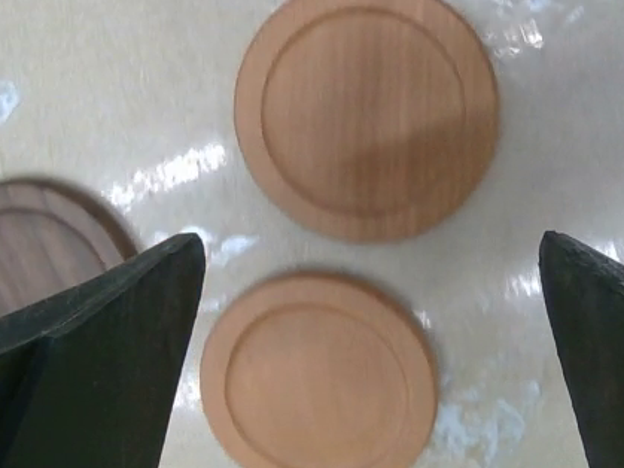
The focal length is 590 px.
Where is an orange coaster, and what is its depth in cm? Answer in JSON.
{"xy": [368, 99], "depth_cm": 19.8}
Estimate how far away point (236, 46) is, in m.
0.206
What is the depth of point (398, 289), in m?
0.213
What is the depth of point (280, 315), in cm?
21.5
